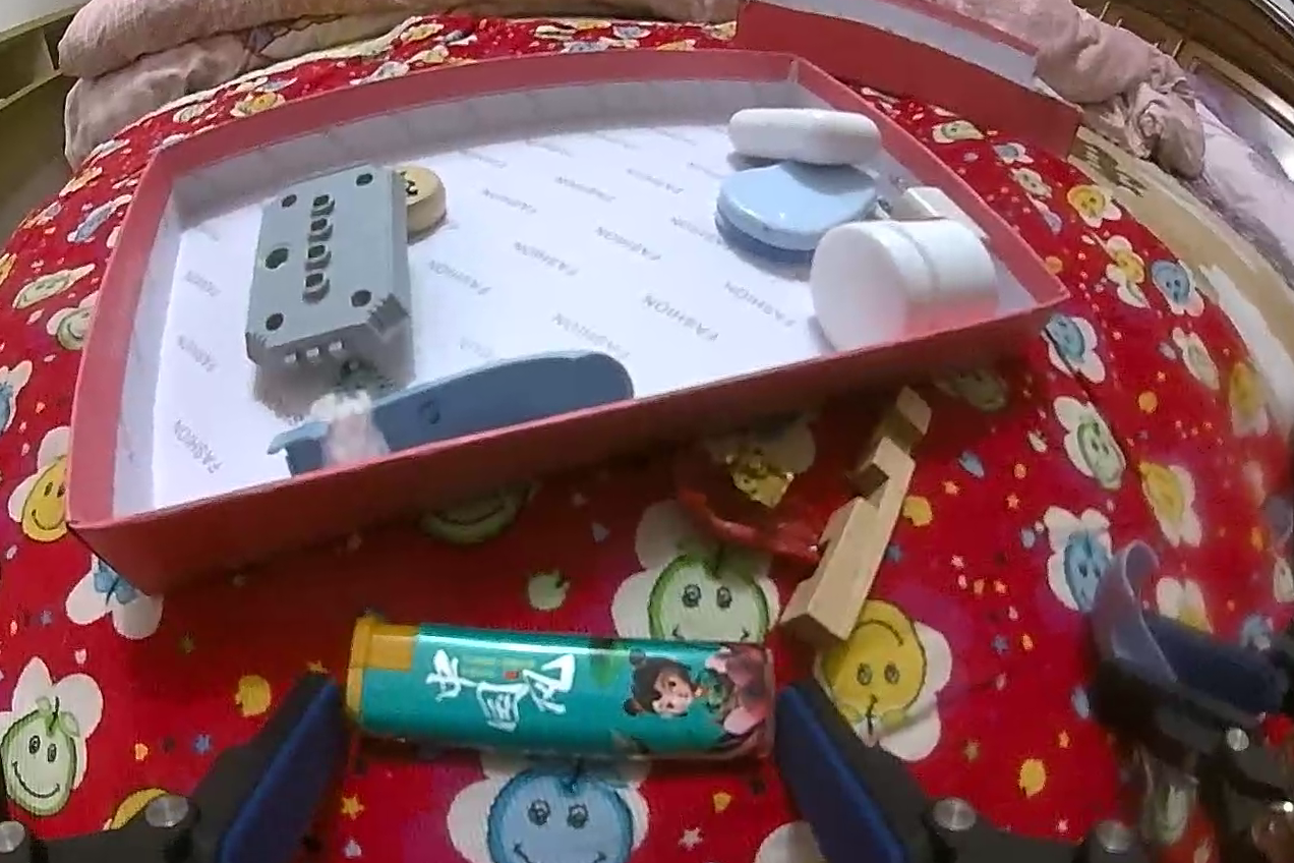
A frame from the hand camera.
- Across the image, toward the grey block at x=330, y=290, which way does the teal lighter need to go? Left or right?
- Left
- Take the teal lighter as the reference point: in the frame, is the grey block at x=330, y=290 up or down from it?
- Up
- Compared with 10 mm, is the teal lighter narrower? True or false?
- False
